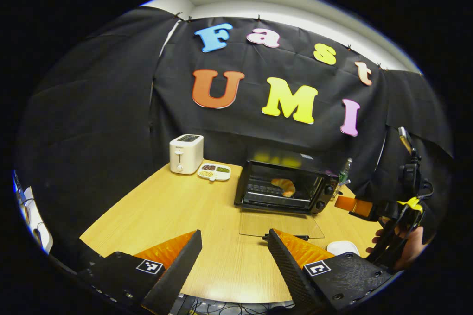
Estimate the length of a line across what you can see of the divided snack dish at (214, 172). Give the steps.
True span ≈ 14.4 cm
Opposite edges: (197, 171), (230, 173)
Apparent span = sqrt((230 - 197)^2 + (173 - 171)^2) = 33 px
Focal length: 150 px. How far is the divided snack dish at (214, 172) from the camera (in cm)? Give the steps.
Depth = focal length * true span / apparent span = 150 * 14.4 / 33 = 65.5 cm
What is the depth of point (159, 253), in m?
0.086
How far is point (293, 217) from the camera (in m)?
0.440
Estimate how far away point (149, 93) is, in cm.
61.1
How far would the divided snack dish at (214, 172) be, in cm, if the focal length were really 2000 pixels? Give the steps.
Depth = focal length * true span / apparent span = 2000 * 14.4 / 33 = 872.7 cm
